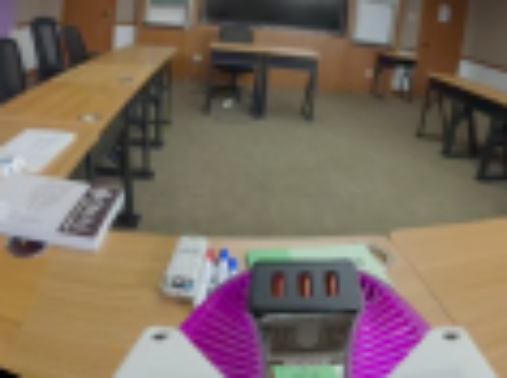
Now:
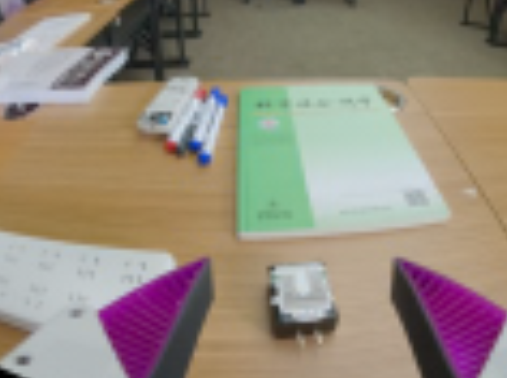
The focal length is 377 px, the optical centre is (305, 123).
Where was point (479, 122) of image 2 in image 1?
[456, 271]
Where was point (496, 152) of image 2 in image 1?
[473, 298]
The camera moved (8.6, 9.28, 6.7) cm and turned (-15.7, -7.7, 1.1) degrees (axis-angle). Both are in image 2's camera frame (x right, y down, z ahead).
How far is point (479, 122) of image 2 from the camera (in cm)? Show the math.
Same point in image 1: (456, 271)
Lens distortion: too large to triangulate
Depth ~ 53.3 cm
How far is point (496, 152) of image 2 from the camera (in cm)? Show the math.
Same point in image 1: (473, 298)
Lens distortion: too large to triangulate
Depth ~ 46.5 cm
